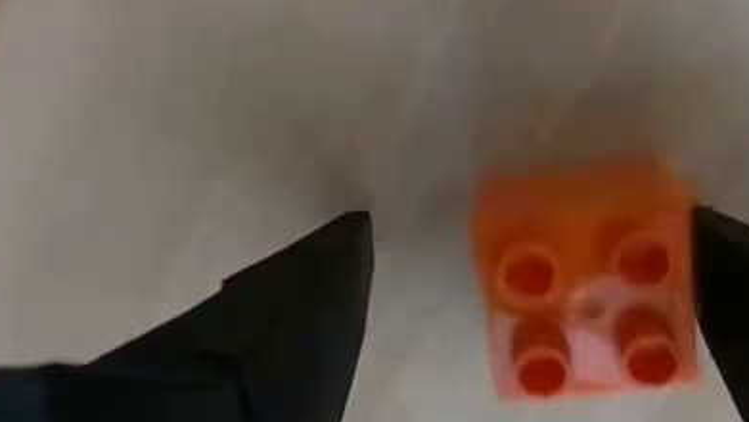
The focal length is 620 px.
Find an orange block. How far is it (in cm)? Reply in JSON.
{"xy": [579, 229], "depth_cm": 8.5}
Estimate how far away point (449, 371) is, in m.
0.112
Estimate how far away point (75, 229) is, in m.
0.110
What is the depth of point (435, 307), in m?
0.109
